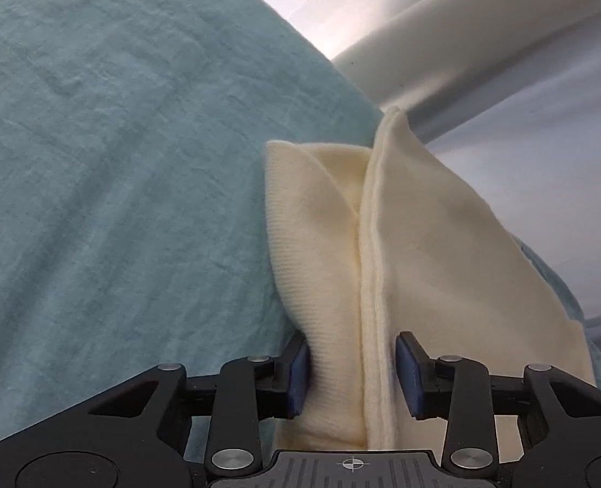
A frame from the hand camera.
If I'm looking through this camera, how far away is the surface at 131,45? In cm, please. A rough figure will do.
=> 16
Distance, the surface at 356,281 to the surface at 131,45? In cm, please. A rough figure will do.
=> 15
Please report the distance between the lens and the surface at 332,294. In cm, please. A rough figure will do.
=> 15
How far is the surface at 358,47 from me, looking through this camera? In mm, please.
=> 307
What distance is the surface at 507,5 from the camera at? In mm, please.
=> 243
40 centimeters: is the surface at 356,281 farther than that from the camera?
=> No
